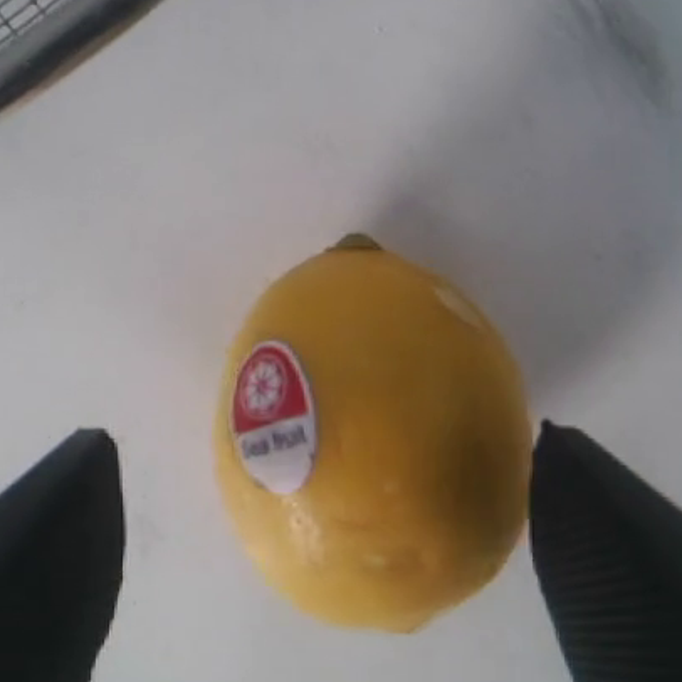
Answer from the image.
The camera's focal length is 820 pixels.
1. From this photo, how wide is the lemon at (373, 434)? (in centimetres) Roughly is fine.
The lemon at (373, 434): about 5 centimeters.
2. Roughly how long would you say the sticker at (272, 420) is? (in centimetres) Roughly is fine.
Probably 2 centimeters.
